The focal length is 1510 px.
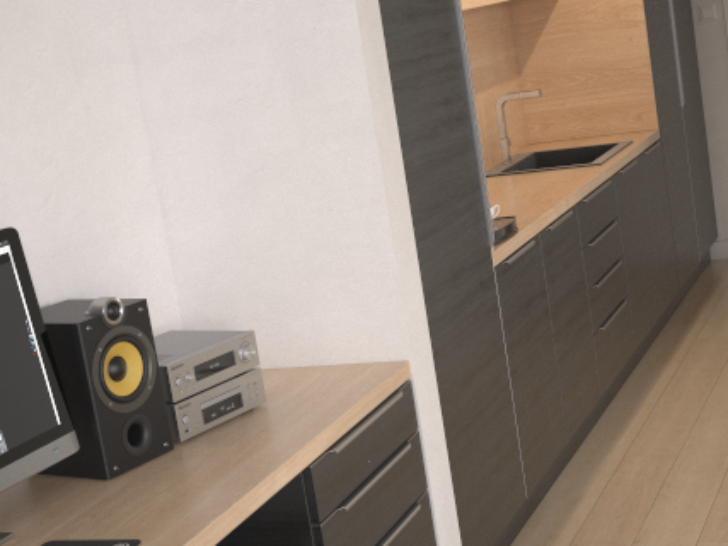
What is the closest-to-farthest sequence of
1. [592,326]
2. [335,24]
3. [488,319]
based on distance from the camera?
1. [335,24]
2. [488,319]
3. [592,326]

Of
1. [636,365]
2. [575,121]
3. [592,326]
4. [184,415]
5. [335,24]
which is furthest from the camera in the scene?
[575,121]

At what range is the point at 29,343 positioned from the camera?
9.58ft

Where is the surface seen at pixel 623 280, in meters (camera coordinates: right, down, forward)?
(0.99, 0.03, 5.77)

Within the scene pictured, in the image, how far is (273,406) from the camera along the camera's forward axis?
3389 millimetres

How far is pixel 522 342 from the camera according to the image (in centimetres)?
449

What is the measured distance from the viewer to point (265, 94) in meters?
3.60

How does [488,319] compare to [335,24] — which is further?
[488,319]

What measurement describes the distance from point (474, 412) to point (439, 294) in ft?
1.25

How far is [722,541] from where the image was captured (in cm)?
417

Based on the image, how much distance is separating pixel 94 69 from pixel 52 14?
191 mm

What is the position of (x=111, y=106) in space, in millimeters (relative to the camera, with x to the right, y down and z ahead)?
(-600, -395, 3597)

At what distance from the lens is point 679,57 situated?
7.16 metres

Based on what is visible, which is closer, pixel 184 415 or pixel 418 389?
pixel 184 415

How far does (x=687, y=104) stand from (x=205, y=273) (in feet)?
13.7

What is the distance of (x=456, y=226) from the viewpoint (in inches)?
158

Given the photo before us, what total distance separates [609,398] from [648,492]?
1018mm

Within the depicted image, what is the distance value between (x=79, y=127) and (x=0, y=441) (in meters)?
0.92

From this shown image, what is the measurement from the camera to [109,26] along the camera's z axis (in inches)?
142

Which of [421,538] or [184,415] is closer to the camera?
[184,415]

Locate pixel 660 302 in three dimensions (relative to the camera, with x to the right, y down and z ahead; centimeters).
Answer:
(125, 13, 639)

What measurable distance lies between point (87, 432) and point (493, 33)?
12.8ft

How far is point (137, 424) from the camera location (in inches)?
122
